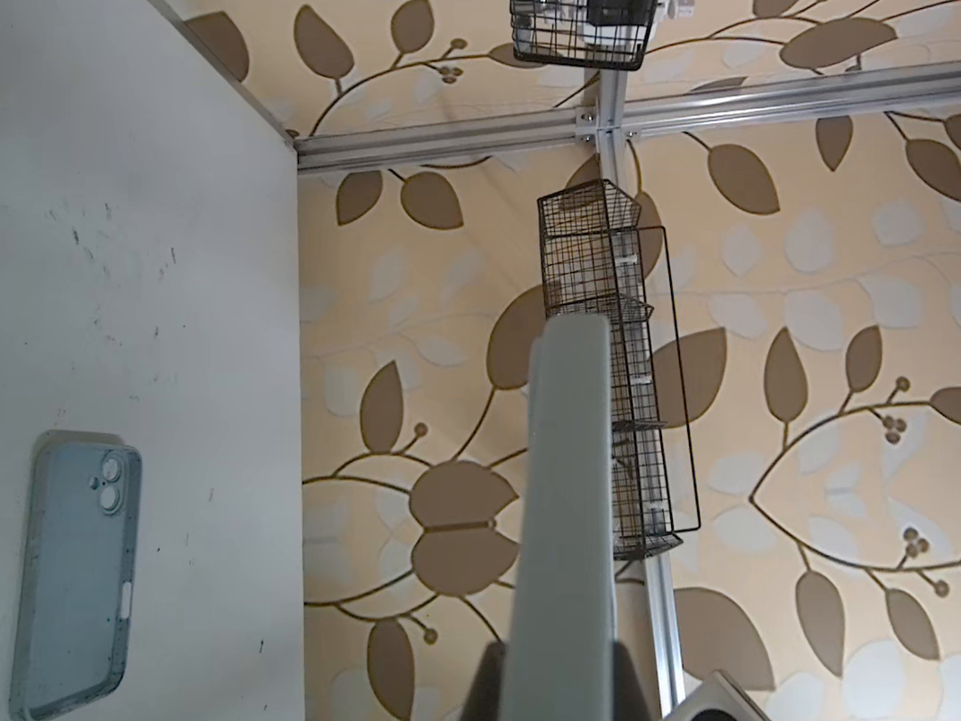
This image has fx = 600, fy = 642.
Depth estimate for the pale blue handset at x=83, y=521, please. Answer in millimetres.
385 millimetres

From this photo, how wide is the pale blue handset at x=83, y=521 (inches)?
2.9 inches

